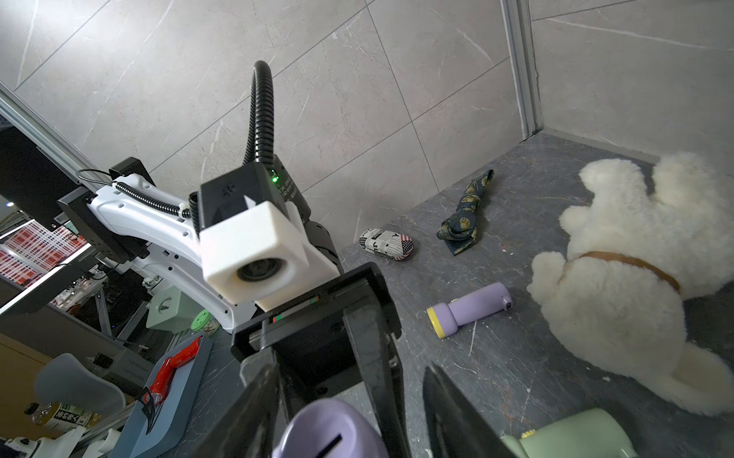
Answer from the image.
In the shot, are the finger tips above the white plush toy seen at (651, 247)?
no
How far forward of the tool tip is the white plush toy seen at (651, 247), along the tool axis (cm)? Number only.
17.0
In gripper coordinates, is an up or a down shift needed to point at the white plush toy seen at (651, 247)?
down
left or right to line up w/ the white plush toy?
right
